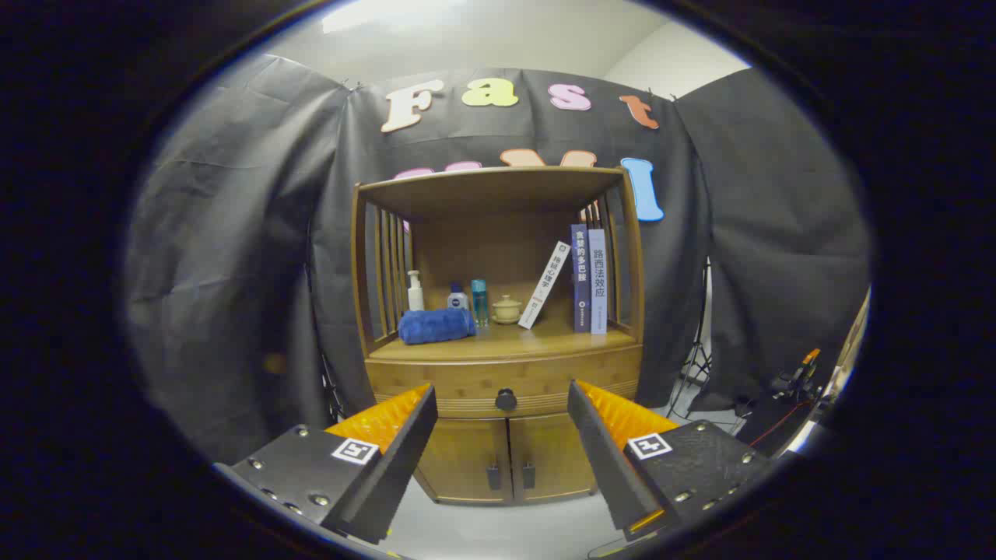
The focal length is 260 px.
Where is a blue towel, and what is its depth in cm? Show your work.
Position in the image: (437, 325)
Endpoints: (398, 328), (474, 323)
Size in the image = √((474 - 398)² + (328 - 323)²) = 76 px
Real size ≈ 17.0 cm
Distance = focal length · real size / size in the image = 260 · 17.0 / 76 = 58.2 cm
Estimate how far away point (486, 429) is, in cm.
44.5
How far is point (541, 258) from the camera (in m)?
0.780
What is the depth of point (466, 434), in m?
0.444
